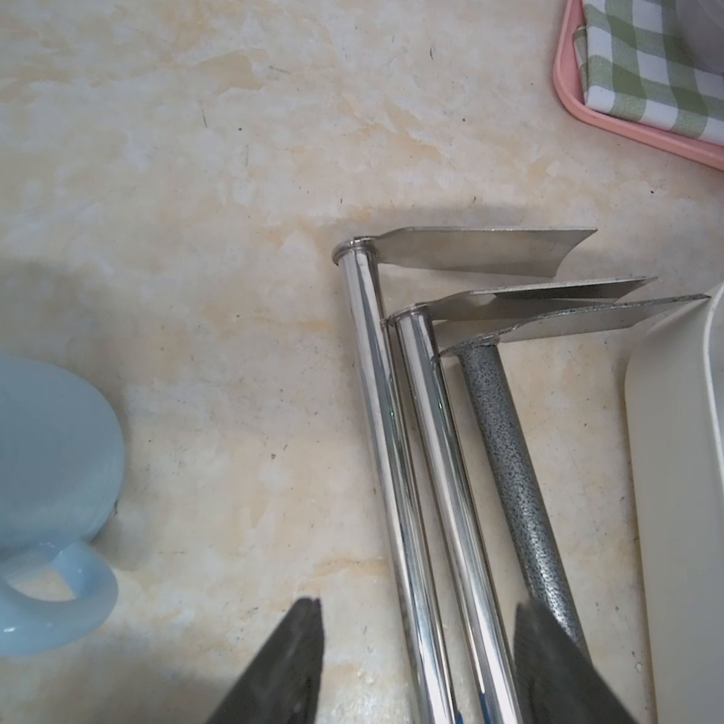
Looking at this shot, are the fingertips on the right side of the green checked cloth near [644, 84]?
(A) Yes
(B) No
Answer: B
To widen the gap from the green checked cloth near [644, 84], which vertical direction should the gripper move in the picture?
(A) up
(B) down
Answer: B
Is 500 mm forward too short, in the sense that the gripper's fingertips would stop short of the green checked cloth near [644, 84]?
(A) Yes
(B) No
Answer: B
